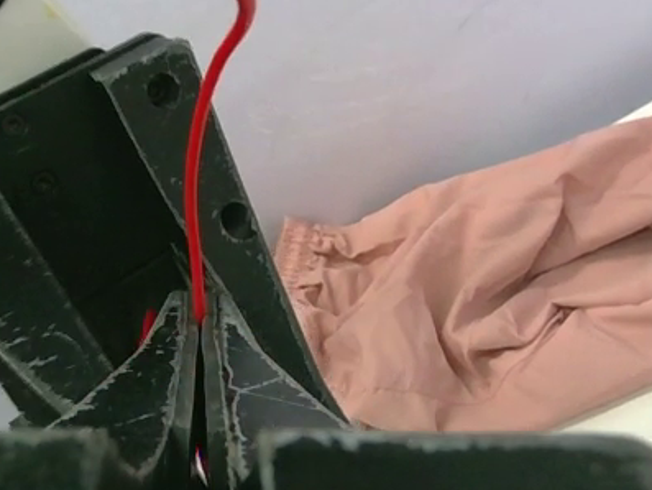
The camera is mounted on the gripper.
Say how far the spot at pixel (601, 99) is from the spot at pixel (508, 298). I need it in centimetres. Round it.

~29 centimetres

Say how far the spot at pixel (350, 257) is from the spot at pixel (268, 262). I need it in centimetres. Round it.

~51 centimetres

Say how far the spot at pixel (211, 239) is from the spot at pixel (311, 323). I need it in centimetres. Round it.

~43 centimetres

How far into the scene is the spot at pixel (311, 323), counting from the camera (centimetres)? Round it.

~58 centimetres

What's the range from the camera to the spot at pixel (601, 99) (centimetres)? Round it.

~73 centimetres

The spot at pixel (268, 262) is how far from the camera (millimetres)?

~158 millimetres

